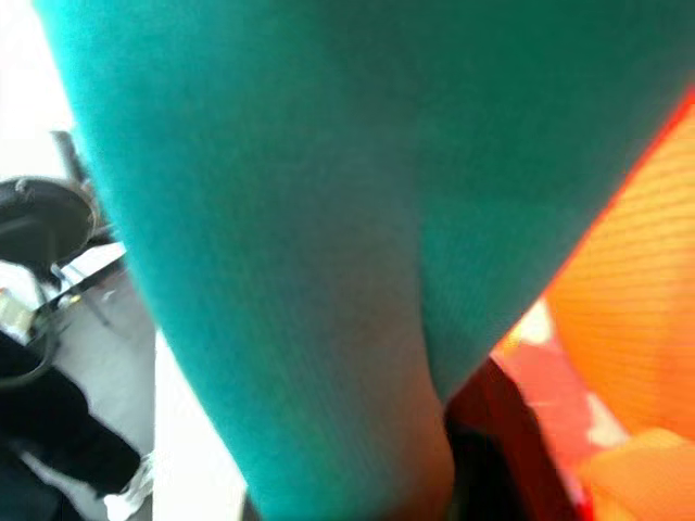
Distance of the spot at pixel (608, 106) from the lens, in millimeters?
approx. 50 millimeters

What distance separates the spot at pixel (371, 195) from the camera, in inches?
approx. 1.9 inches

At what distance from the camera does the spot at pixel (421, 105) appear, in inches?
approx. 1.9 inches

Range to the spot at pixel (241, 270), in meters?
approx. 0.046 meters

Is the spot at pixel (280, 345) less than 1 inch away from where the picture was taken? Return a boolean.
false

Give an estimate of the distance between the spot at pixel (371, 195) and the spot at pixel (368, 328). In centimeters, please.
approx. 1.6 centimeters

